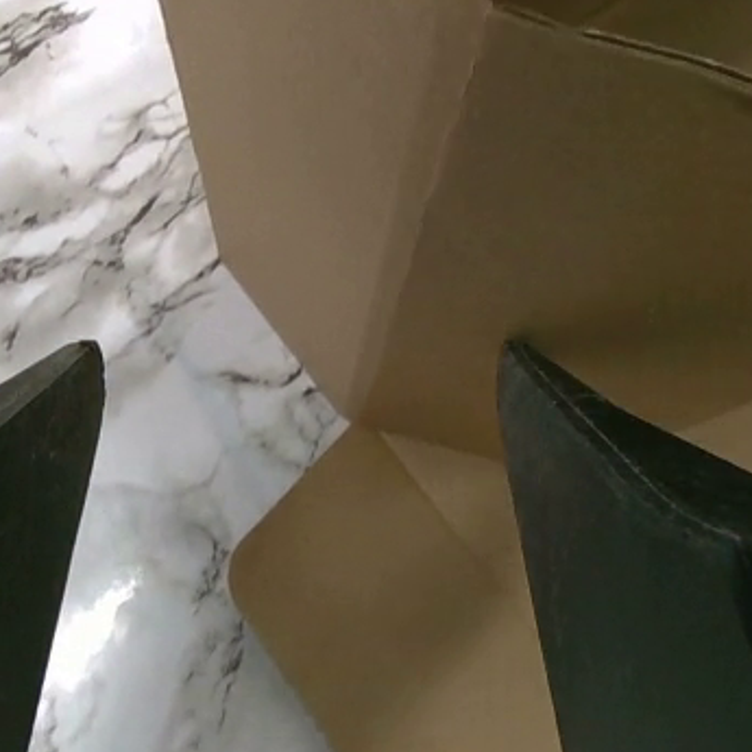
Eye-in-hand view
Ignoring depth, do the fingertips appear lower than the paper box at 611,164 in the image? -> Yep
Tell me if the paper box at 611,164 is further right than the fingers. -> Yep
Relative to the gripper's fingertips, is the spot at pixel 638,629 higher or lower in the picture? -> Lower
